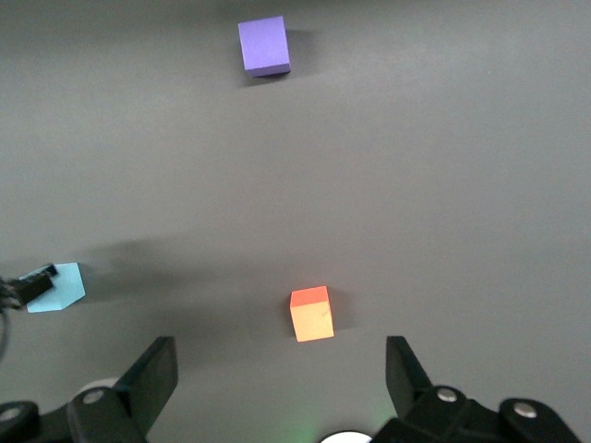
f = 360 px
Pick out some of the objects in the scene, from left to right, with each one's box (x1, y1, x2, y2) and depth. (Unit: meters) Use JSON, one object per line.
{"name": "light blue cube", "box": [27, 263, 85, 313], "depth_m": 0.598}
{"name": "purple cube", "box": [238, 16, 291, 77], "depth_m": 0.481}
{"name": "orange cube", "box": [290, 286, 334, 342], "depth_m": 0.567}

